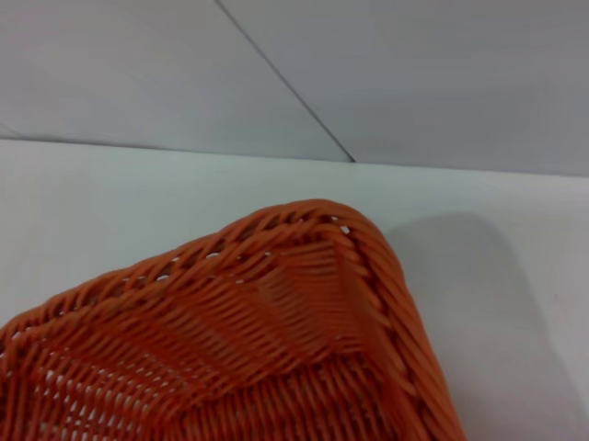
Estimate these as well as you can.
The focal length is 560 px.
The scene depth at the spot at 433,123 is 0.269 m.
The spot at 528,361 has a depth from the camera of 0.250 m.
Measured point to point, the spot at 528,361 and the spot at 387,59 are 0.146 m apart.
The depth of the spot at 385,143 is 0.306 m.
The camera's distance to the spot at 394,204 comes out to 0.317 m.
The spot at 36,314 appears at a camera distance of 0.278 m.
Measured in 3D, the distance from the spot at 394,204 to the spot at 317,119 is 0.065 m.
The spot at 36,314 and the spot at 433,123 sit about 0.216 m from each other.
